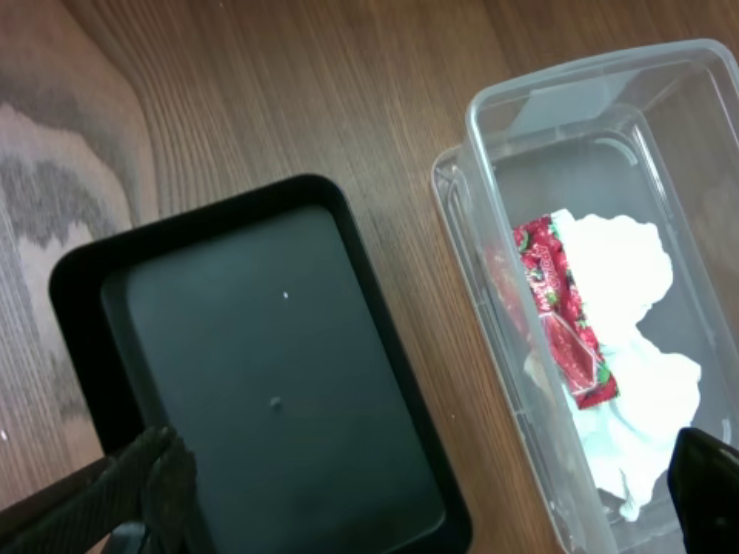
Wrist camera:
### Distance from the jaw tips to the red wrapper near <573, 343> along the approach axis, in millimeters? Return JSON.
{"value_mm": 219}

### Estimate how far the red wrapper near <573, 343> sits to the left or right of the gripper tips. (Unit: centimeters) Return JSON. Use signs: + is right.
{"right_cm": 9.8}

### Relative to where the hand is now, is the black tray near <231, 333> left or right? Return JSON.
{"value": "left"}

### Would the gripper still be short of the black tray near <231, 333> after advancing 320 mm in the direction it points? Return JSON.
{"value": false}

